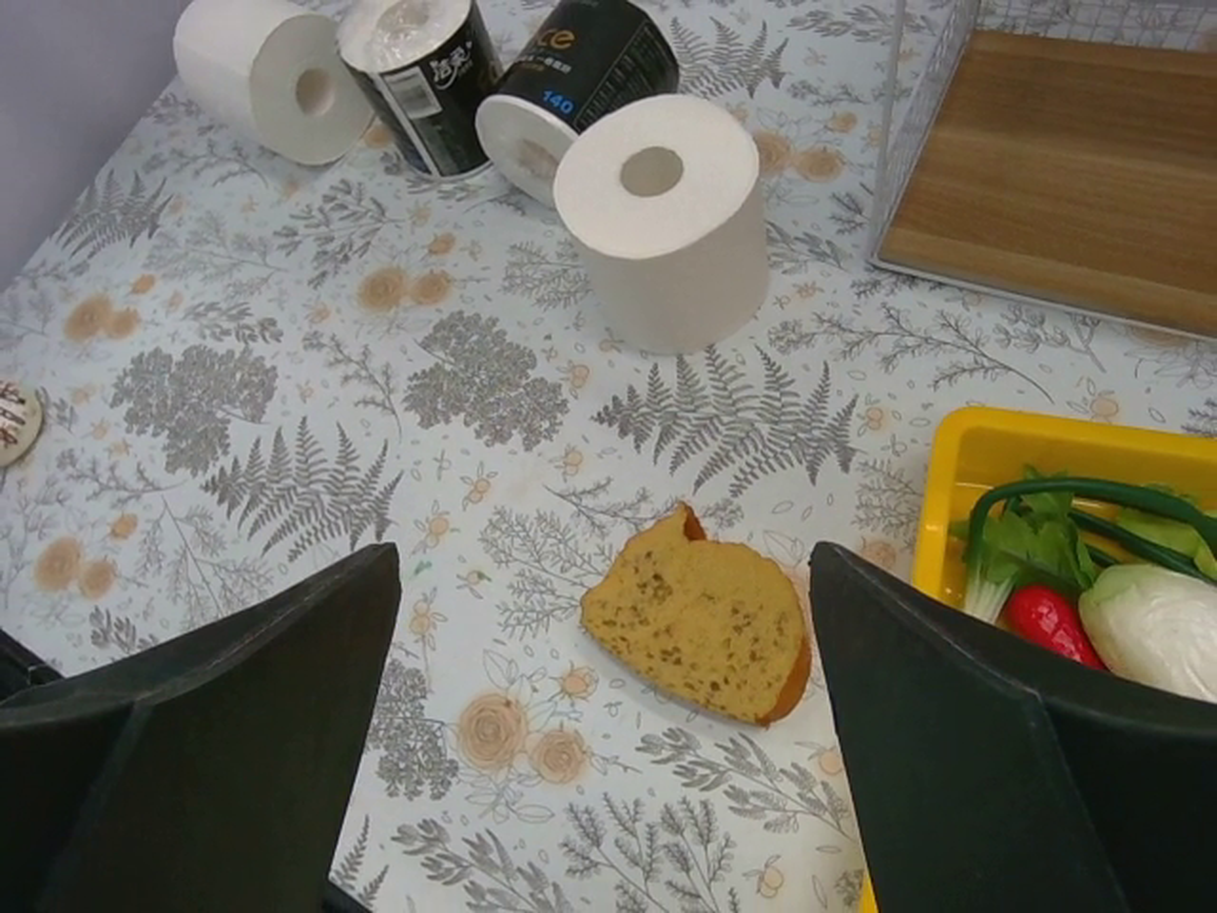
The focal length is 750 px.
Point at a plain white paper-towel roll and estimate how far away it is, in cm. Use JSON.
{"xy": [656, 189], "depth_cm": 41.4}
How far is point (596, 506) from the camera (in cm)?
44.4
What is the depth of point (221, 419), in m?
0.543
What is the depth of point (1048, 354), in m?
0.413
